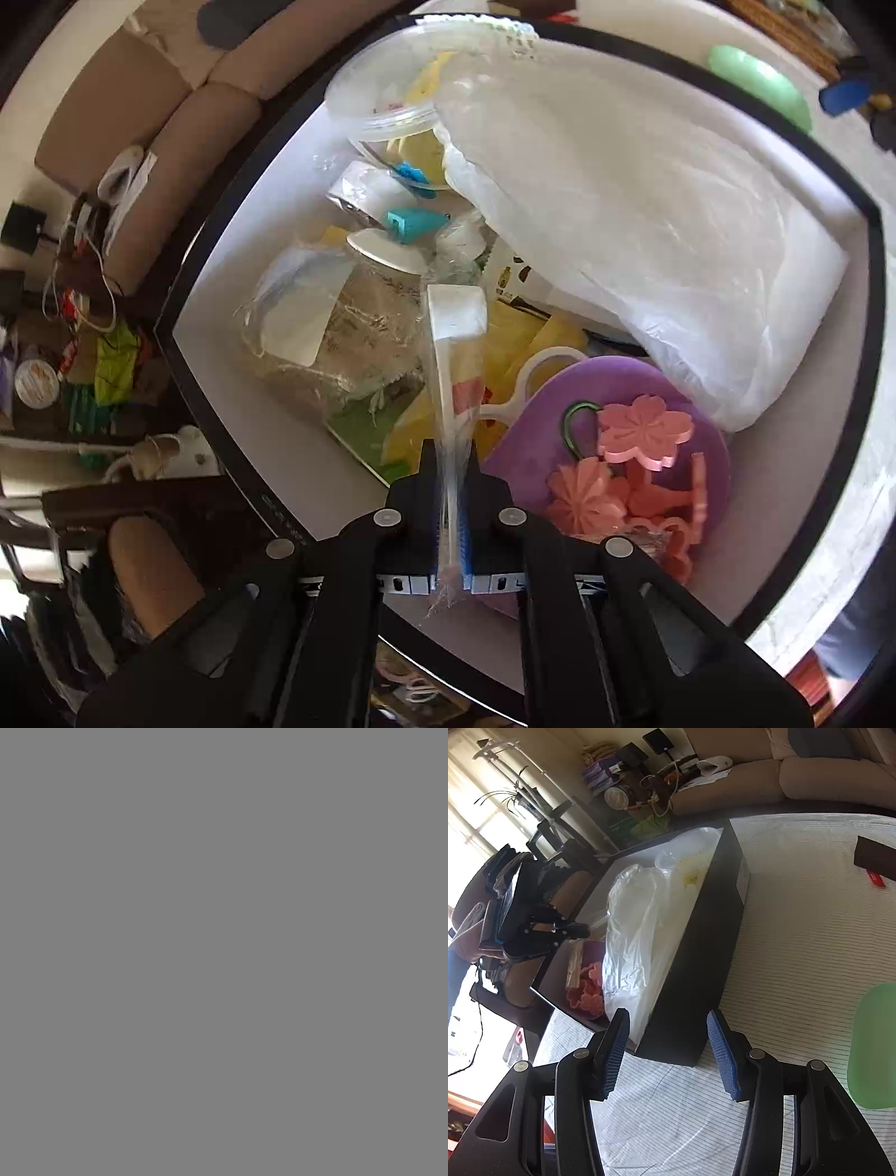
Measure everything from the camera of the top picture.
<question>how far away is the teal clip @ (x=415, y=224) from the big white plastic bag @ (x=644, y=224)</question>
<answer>Around 12.1 centimetres.</answer>
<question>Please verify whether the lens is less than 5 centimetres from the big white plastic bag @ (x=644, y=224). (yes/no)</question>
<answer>No.</answer>
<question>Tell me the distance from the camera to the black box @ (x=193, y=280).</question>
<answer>Around 16.3 centimetres.</answer>
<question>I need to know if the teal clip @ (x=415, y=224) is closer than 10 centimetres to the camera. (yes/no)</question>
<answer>No.</answer>
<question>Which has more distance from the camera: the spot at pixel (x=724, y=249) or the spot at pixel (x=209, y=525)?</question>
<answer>The spot at pixel (x=209, y=525).</answer>
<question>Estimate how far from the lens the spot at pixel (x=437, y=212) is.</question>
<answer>Around 19.1 centimetres.</answer>
